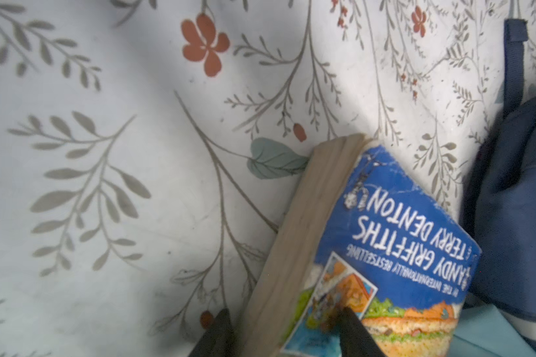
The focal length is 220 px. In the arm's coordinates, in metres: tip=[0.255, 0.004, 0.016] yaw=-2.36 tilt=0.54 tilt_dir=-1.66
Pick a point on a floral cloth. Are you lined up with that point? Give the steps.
Floral cloth: at (152, 115)
Spot straight below the gripper: (282, 322)
Offset right in the picture ≈ -0.044 m
Offset up in the picture ≈ 0.079 m
Picture right, in the arm's axes = (cos(yaw), sin(yaw)) = (cos(-2.36), sin(-2.36)) = (-0.710, -0.704)
Picture up, in the arm's axes = (-sin(yaw), cos(yaw)) = (0.704, -0.710)
Move = offset right × picture right + offset up × picture up = -0.044 × (-0.710, -0.704) + 0.079 × (0.704, -0.710) = (0.087, -0.025) m
Target = tip + move = (0.255, 0.004) + (0.087, -0.025) = (0.342, -0.021) m
Distance to move = √(0.087² + (-0.025)²) = 0.091 m
Lined up (within 0.02 m)? 0.091 ≥ 0.02, so no
